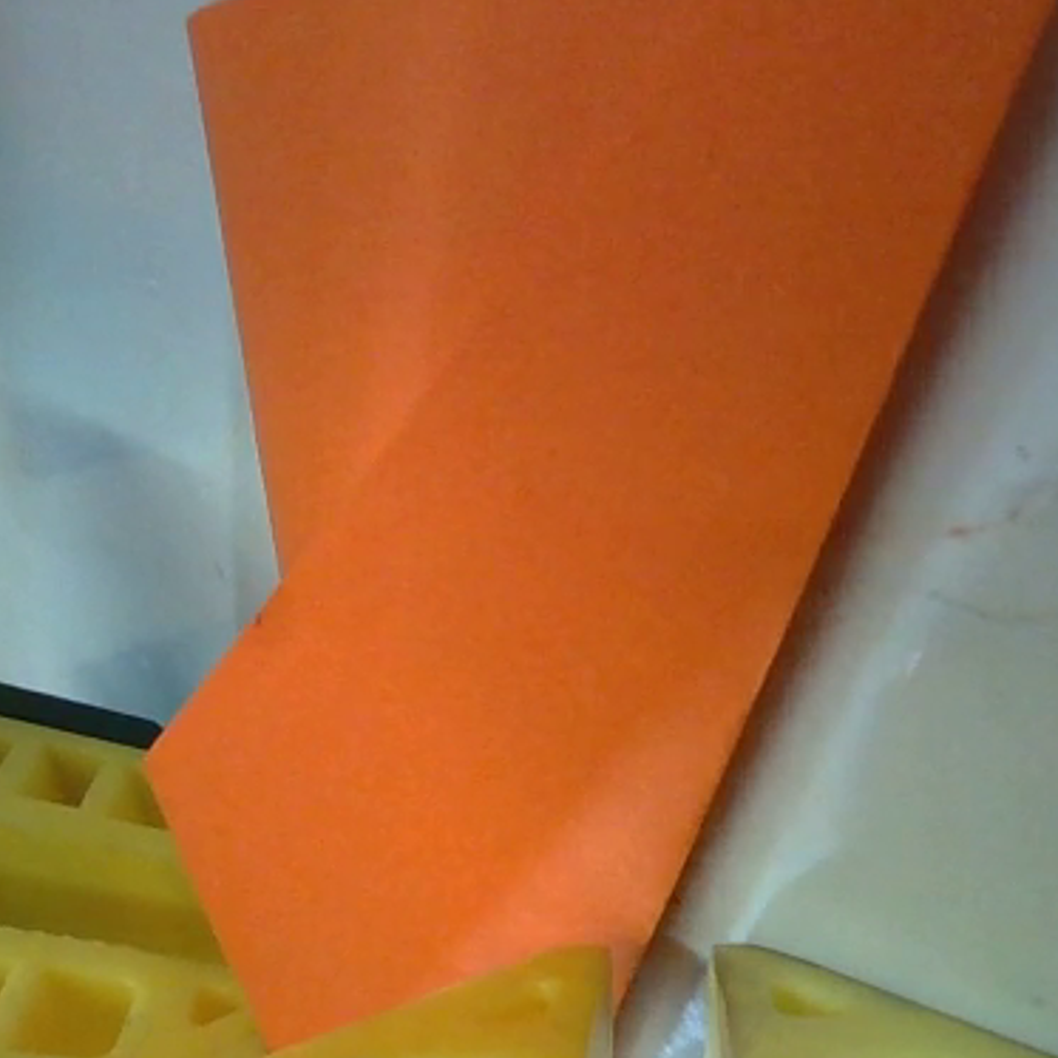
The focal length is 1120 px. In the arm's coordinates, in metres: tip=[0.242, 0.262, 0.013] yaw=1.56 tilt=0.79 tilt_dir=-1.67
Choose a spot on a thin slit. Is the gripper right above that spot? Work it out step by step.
Thin slit: at (659, 965)
Spot straight below the gripper: (689, 980)
Error right in the image ≈ -0.004 m
Error up in the image ≈ 0.000 m
Image right, in the arm's axes = (cos(yaw), sin(yaw)) = (cos(1.56), sin(1.56)) = (0.011, 1.000)
Image up, in the arm's axes = (-sin(yaw), cos(yaw)) = (-1.000, 0.011)
Move = error right * image right + error up * image up = -0.004 * (0.011, 1.000) + 0.000 * (-1.000, 0.011) = (0.000, -0.004) m
New position = tip + move = (0.242, 0.262) + (0.000, -0.004) = (0.242, 0.258) m
Length of the move = sqrt(0.000^2 + (-0.004)^2) = 0.004 m
Lined up (within 0.02 m)? 0.004 < 0.02, so yes
